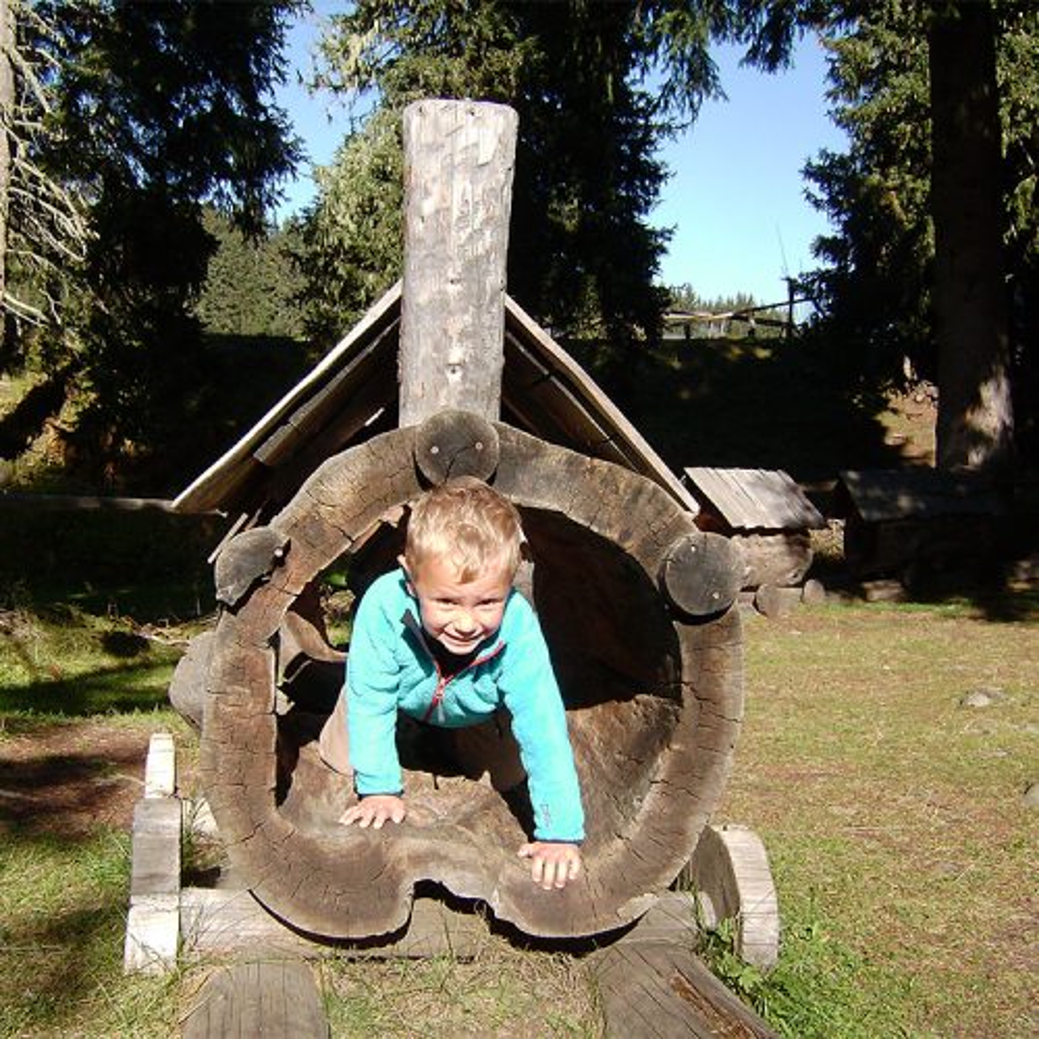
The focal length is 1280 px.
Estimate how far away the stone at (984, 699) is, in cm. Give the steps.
Endpoints: (960, 700), (1004, 695)
Actual size ≈ 29.1 cm
Apparent size = sqrt((1004 - 960)^2 + (700 - 695)^2) = 44 px
Distance from the camera = focal length * actual size / apparent size = 1280 * 29.1 / 44 = 846.5 cm
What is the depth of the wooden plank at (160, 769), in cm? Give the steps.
Endpoints: (160, 732), (160, 798)
Actual size ≈ 24.0 cm
Apparent size = 798 - 732 = 66 px
Distance from the camera = focal length * actual size / apparent size = 1280 * 24.0 / 66 = 465.5 cm
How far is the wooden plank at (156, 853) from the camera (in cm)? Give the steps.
Endpoints: (156, 798), (154, 895)
Actual size ≈ 28.0 cm
Apparent size = sqrt((156 - 154)^2 + (895 - 798)^2) = 97 px
Distance from the camera = focal length * actual size / apparent size = 1280 * 28.0 / 97 = 369.5 cm
